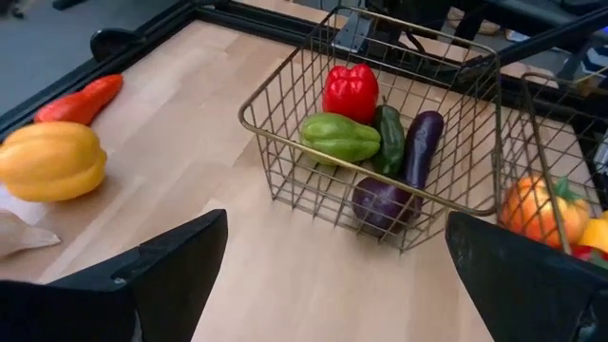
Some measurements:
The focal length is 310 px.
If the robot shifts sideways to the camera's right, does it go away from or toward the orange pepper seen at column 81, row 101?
away from
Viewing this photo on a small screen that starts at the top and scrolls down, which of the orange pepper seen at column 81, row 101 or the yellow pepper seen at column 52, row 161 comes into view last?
the yellow pepper
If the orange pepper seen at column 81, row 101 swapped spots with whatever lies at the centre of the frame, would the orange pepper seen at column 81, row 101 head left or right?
right
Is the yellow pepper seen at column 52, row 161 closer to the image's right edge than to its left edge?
no
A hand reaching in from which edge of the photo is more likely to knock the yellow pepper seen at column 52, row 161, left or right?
left
